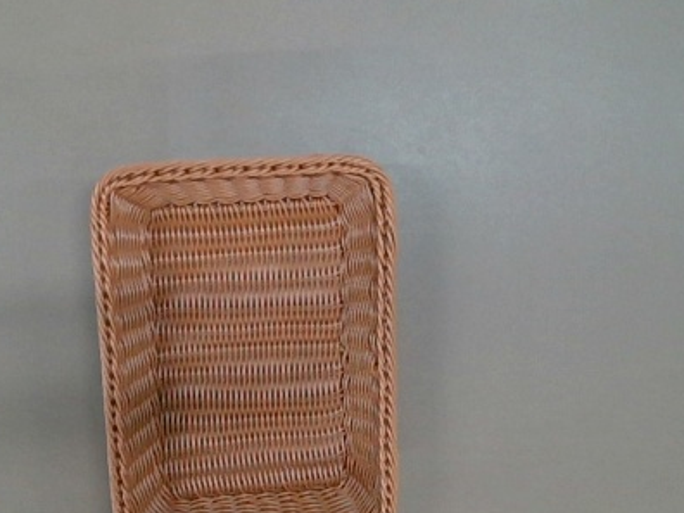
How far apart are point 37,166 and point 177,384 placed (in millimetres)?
232

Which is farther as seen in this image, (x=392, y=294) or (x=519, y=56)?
(x=519, y=56)

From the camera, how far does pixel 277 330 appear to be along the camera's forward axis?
60.7 centimetres

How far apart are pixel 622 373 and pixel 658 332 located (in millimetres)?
50

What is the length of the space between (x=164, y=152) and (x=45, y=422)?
276mm

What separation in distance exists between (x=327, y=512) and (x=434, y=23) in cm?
44.6

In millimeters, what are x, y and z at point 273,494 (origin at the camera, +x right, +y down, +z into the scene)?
(-65, 228, 621)

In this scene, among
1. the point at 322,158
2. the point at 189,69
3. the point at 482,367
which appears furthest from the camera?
the point at 482,367

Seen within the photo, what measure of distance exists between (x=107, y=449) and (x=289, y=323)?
193mm

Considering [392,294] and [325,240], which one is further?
[325,240]

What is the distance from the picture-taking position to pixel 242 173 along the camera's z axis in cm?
55.0

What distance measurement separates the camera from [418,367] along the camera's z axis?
619 millimetres

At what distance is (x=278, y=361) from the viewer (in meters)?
0.609

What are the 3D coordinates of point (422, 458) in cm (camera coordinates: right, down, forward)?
(7.5, 19.1, 62.6)

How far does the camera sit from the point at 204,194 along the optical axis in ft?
1.898

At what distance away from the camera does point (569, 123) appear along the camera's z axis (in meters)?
0.613

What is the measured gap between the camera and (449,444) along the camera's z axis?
24.69 inches

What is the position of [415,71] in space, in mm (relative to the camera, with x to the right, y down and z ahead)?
(62, -159, 600)

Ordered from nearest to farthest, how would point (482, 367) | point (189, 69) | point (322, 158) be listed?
point (322, 158), point (189, 69), point (482, 367)

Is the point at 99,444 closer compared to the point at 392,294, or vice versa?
the point at 392,294

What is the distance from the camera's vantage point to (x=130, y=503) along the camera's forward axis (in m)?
0.562

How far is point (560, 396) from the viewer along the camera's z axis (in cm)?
63.1

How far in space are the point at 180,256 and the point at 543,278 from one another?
0.328 metres
